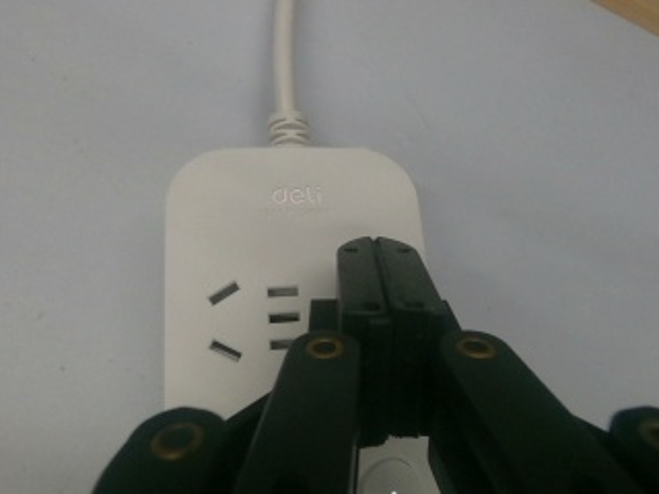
<question>Which is farther away in this picture, the spot at pixel (x=13, y=379) or the spot at pixel (x=15, y=23)?</question>
<answer>spot at pixel (x=15, y=23)</answer>
<question>I'd like the distance from the camera to the spot at pixel (x=227, y=27). In mm, please.</question>
<answer>168</answer>
<question>How far from the spot at pixel (x=13, y=379) is the spot at pixel (x=15, y=23), in mm?</question>
<answer>120</answer>
<question>the camera and the spot at pixel (x=563, y=418) more than 110 millimeters apart?</question>
<answer>nope</answer>
<question>Work out how far the spot at pixel (x=3, y=81) is from the camera's viewpoint. In mm, please.</question>
<answer>147</answer>
